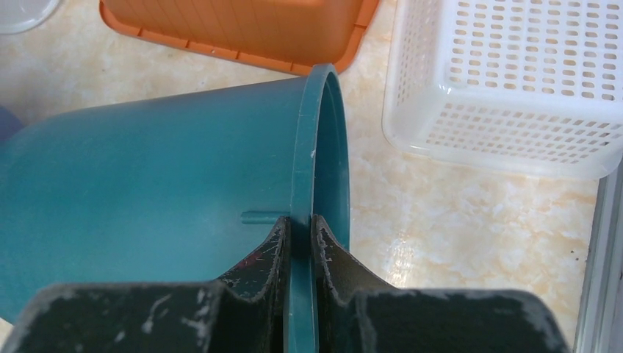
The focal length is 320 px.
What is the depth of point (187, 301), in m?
0.03
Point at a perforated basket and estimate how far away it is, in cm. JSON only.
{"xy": [505, 90], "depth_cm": 28.1}
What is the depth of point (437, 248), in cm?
36.4
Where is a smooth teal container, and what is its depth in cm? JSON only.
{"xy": [150, 185], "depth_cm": 16.5}
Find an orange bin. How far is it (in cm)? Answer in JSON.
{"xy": [286, 36], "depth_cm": 36.9}
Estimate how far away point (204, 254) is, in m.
0.15
